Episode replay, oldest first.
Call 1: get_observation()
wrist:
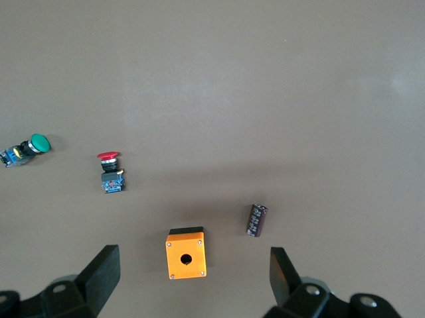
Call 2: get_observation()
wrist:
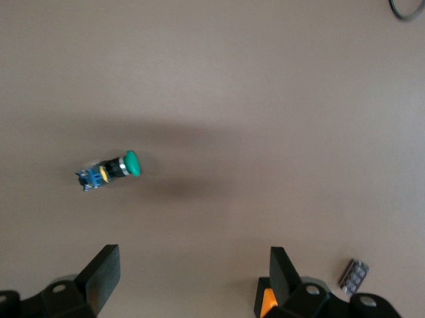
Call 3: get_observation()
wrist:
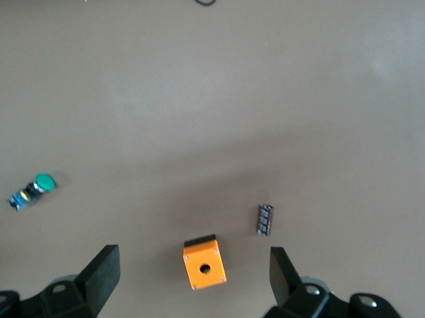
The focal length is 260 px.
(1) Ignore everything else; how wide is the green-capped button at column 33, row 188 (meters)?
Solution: 0.034 metres.
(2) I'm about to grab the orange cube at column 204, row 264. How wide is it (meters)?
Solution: 0.072 metres.
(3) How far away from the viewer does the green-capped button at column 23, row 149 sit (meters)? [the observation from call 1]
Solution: 0.483 metres.
